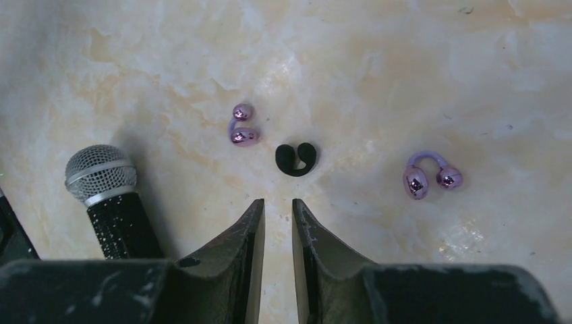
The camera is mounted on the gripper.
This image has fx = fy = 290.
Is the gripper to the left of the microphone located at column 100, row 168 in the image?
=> No
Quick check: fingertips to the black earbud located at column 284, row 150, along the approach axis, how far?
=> Approx. 5.0 centimeters
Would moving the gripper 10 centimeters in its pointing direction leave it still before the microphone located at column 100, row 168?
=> No
